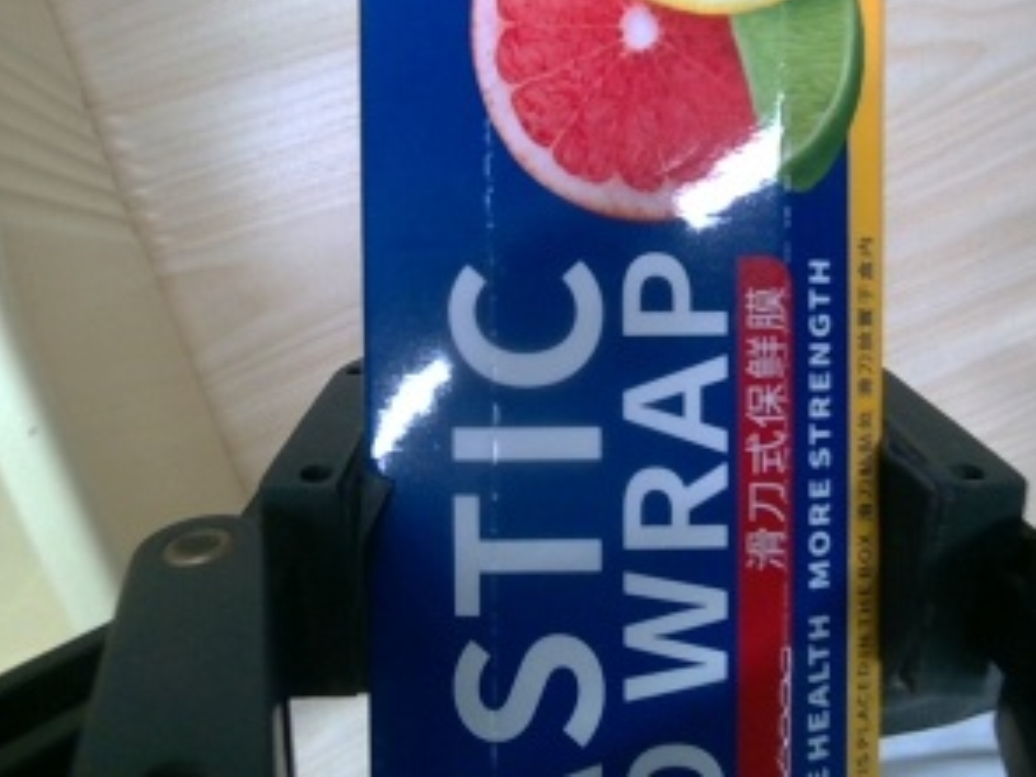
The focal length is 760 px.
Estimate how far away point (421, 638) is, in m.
0.078
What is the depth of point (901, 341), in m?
0.337
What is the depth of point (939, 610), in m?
0.075
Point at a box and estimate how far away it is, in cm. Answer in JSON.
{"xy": [610, 358], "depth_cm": 7.8}
